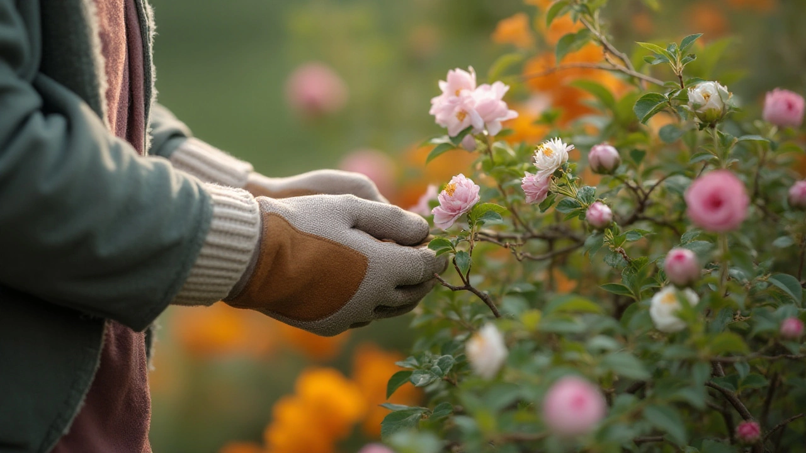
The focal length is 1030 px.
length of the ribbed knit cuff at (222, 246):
3.9 inches
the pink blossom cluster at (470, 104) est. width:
2.8 inches
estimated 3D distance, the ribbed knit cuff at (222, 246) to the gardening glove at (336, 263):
4.3 inches
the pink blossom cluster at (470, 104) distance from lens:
37.1 inches
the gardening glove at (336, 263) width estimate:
4.6 inches
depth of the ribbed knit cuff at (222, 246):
31.9 inches
